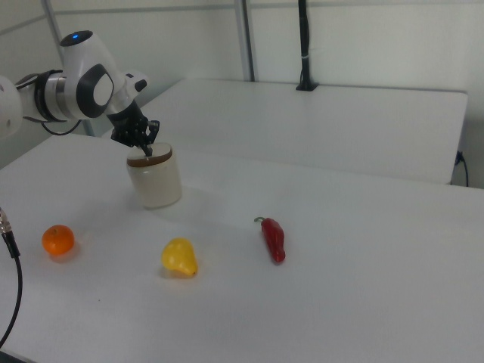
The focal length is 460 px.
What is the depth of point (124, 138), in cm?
114.7
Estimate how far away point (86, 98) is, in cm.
89.1
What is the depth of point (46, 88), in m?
0.90
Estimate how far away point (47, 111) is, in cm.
91.7
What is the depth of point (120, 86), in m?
1.01
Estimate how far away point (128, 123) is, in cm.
106.7
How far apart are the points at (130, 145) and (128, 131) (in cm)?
5.5
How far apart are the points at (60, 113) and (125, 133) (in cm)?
21.8
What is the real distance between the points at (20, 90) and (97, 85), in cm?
14.6
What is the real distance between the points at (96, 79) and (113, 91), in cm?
8.9
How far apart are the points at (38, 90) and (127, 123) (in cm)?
21.5
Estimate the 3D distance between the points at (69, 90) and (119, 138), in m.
0.27
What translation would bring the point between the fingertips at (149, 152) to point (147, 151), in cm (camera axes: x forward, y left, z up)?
-1.9, 0.0, 0.1
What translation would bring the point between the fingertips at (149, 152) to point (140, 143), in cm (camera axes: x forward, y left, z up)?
-4.2, 1.4, 2.0
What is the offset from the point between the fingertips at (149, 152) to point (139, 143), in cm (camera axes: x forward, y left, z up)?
-4.5, 1.6, 2.0
